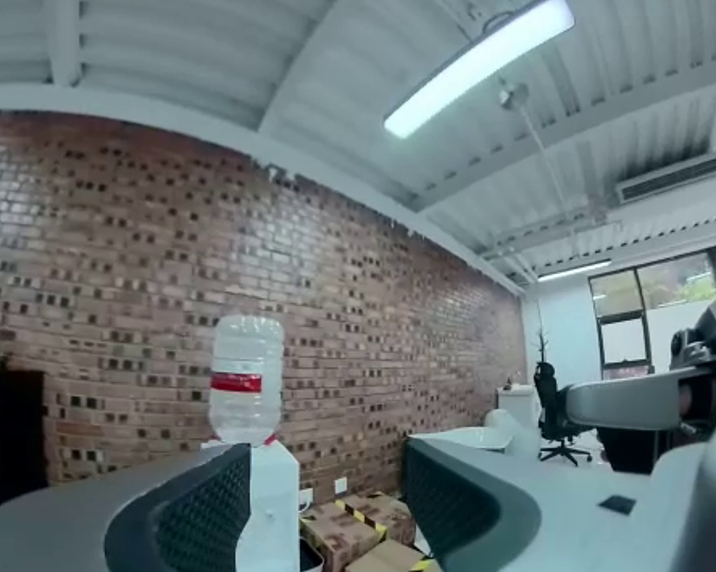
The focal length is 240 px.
how far away is the spot at pixel column 444, row 416 from the camera in this shot
Answer in m. Format: JSON -> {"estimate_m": 2.09}
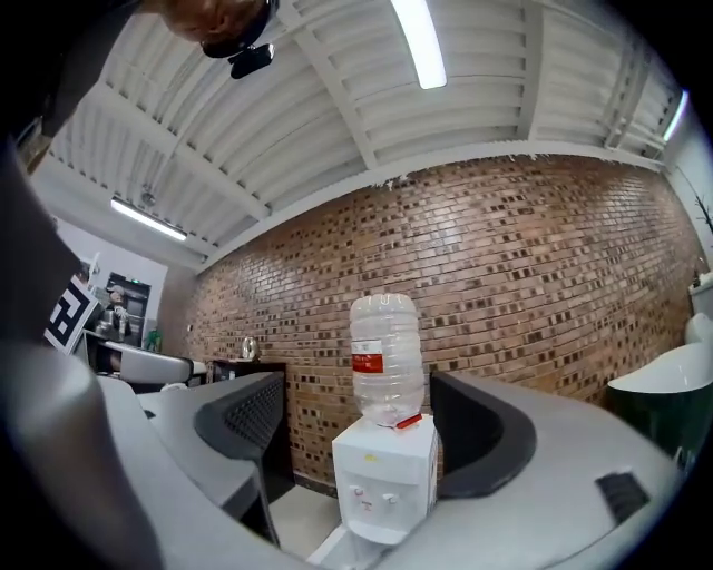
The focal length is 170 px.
how far away is the spot at pixel column 365, row 364 from the camera in this shot
Answer in m. Format: JSON -> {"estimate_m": 0.49}
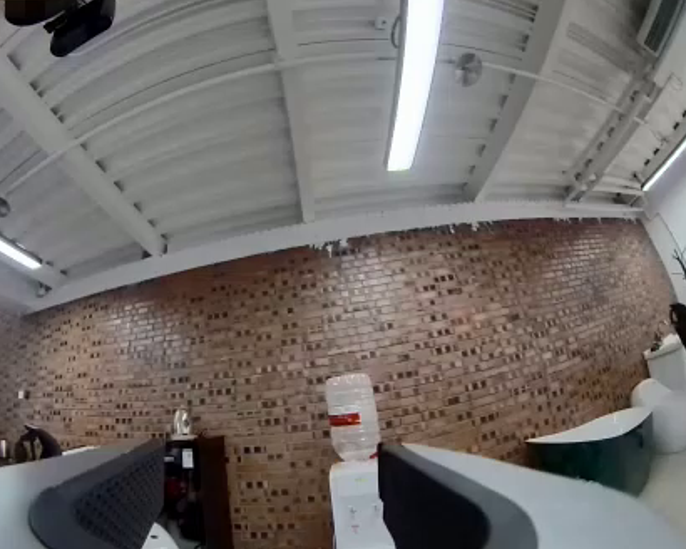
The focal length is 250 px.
how far away is the spot at pixel column 211, row 260 from the camera in this shot
Answer in m. Format: JSON -> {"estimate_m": 2.05}
